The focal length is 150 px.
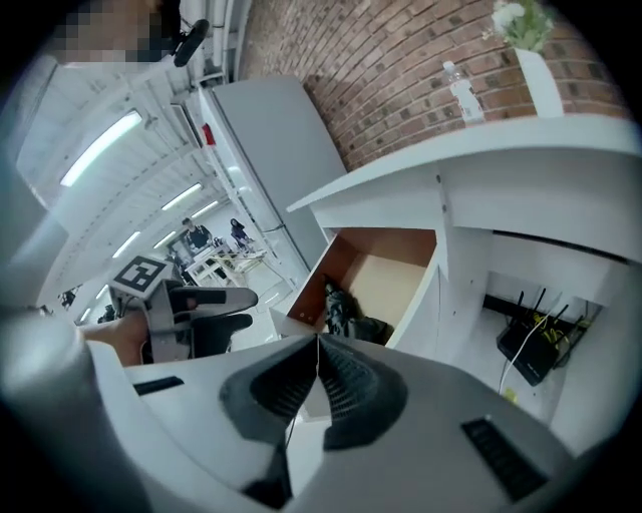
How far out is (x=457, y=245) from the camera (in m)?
0.158

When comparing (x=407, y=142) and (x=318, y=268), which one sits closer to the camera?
(x=318, y=268)

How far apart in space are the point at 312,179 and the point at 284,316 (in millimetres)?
652

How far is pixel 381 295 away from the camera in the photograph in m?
0.323

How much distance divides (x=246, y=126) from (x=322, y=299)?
31.87 inches

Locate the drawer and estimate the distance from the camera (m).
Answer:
[385,282], 0.334 m

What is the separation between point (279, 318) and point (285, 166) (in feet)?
2.152

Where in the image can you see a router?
(532, 347)

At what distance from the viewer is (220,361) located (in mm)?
61

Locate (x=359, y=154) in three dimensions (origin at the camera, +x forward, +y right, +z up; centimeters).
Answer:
(74.2, 22.2, 57.5)

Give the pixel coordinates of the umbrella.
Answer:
(352, 319)

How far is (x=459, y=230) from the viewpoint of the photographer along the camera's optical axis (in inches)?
5.95

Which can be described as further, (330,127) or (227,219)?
(227,219)

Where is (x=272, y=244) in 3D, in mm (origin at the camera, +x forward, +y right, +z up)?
(1020, -329, 84)

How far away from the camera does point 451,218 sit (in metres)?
0.134

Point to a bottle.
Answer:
(462, 95)

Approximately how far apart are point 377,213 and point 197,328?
0.290m

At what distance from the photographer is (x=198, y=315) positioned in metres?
0.140

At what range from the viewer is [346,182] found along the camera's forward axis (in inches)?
5.71

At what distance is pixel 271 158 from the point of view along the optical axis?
61.4cm

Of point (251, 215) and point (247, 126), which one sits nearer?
point (247, 126)
